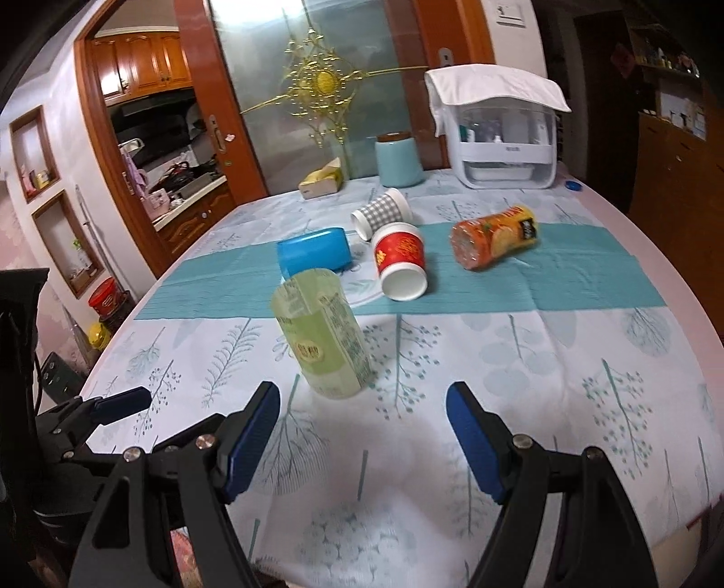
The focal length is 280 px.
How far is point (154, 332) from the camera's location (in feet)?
1.33

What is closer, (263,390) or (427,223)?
(263,390)

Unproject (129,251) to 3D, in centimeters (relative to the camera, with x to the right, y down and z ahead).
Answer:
(-131.3, -33.7, 111.6)

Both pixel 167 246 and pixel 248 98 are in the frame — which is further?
pixel 167 246

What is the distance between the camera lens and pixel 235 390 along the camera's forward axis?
0.912ft

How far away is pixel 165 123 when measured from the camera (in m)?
1.40

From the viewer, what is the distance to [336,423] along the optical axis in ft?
0.76

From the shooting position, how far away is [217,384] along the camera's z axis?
28.8 centimetres

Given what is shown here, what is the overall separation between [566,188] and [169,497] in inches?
32.70

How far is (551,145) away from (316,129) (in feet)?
2.17

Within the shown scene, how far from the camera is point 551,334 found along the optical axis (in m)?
0.24

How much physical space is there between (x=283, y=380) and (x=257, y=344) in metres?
0.08

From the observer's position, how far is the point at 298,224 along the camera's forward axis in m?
0.59

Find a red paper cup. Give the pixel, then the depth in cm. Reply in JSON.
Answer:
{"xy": [400, 262], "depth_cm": 29.8}

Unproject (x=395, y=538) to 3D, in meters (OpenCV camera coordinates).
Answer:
(0.023, 0.162, 0.148)

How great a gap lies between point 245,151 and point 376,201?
2.079 ft

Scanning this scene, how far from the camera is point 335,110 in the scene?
65.5 centimetres

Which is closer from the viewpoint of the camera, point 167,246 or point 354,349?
point 354,349

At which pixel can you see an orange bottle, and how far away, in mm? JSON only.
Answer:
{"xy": [495, 237], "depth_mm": 311}
